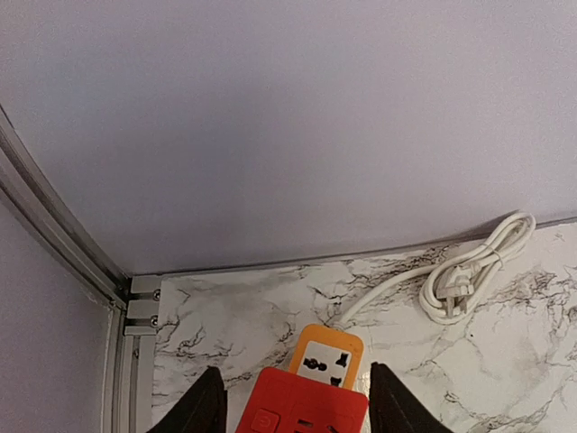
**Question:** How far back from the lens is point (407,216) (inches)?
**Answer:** 10.7 in.

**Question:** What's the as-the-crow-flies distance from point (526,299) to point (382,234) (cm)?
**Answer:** 17.8 cm.

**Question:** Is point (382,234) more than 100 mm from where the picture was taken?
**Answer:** Yes.

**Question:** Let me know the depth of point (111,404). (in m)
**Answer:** 0.234 m.

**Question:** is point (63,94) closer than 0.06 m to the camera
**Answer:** No.

